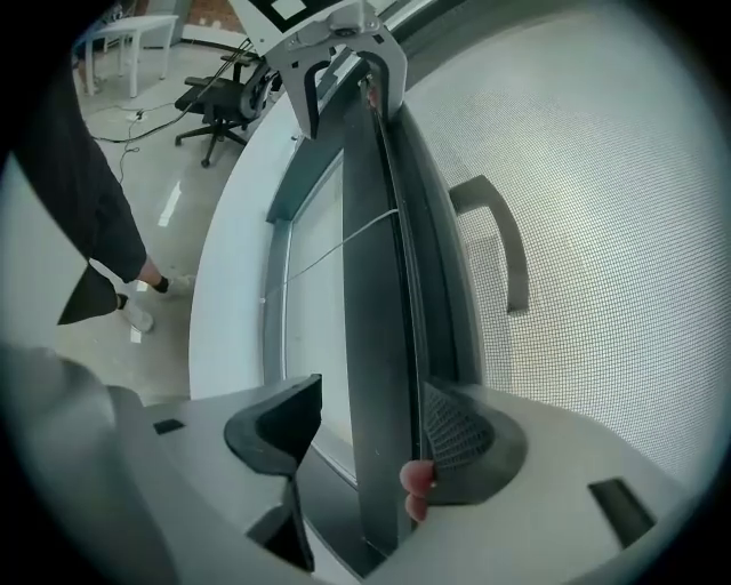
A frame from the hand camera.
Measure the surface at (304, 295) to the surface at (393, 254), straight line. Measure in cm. 52.4 cm
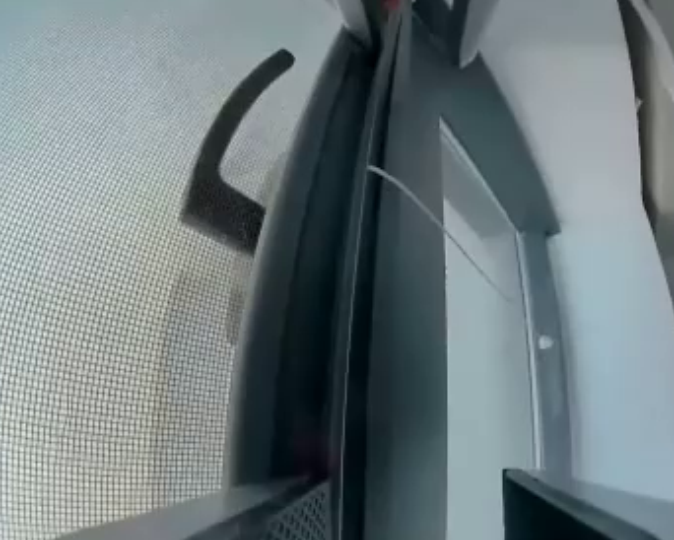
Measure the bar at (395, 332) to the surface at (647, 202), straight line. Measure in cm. 91.5 cm
